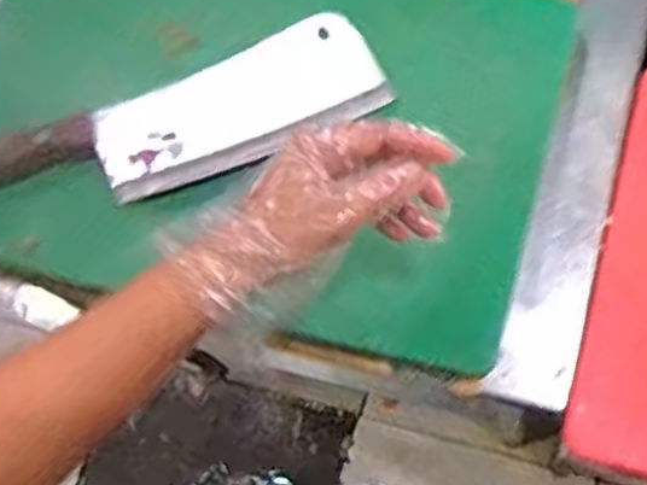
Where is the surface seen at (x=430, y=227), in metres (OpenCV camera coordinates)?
(0.064, -0.009, 0.501)

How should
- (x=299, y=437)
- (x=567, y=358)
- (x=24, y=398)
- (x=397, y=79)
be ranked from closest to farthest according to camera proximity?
(x=24, y=398) → (x=567, y=358) → (x=397, y=79) → (x=299, y=437)

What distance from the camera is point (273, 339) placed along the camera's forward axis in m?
0.592

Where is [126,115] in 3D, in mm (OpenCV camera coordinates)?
(-136, -94, 654)

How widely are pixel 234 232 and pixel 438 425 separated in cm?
102.6

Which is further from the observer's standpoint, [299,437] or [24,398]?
[299,437]

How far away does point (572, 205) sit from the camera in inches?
23.47

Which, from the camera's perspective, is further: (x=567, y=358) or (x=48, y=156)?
(x=48, y=156)

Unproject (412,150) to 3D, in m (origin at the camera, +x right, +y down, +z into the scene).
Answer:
(0.051, -0.052, 0.472)

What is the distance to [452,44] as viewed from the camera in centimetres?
63.5

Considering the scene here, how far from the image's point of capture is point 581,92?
62.6 centimetres

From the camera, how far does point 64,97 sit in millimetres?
693

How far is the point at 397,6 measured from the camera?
2.099ft

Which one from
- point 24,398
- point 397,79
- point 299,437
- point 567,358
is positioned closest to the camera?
point 24,398

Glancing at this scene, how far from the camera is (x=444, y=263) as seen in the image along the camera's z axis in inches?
22.94

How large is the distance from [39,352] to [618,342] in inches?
13.87

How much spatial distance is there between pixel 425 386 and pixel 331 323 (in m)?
0.864

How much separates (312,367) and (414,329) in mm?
875

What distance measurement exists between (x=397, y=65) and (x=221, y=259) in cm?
26.3

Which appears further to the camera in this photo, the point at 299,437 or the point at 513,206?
the point at 299,437

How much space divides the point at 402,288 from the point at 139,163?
0.690ft

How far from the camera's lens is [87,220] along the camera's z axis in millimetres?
653

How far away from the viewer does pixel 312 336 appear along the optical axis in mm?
586
